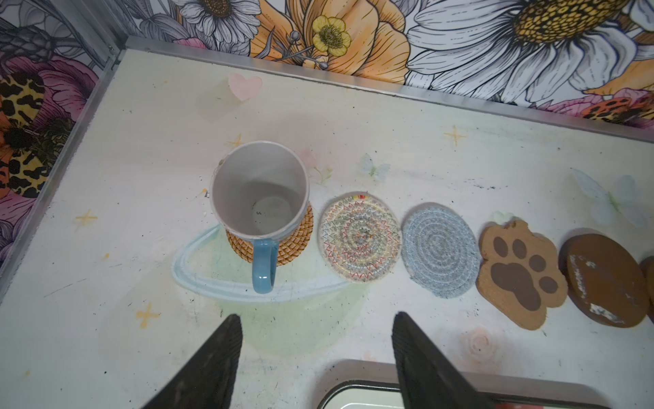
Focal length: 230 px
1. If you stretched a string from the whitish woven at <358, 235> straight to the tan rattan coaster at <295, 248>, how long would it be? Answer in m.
Looks like 0.082 m.
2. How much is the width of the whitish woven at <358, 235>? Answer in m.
It's about 0.105 m across.
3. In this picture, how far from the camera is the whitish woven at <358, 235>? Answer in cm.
I'd estimate 29.3 cm.
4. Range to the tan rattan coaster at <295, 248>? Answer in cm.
It's 28.2 cm away.
